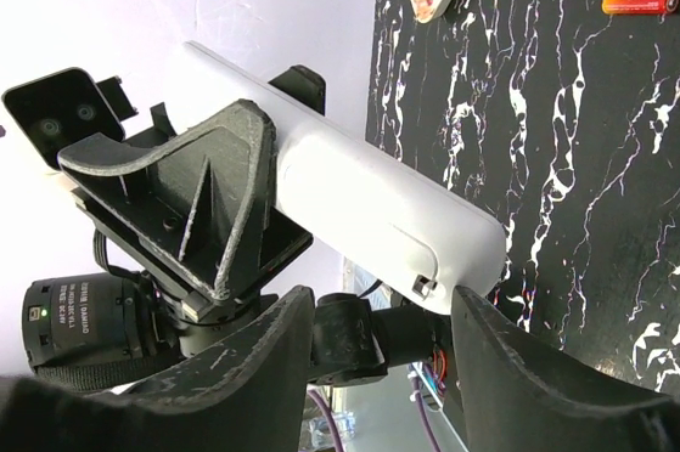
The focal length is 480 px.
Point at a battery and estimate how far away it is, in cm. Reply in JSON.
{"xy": [625, 4], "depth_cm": 26.2}
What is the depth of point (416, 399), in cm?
57.5
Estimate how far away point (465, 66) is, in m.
0.43
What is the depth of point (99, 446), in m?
0.04
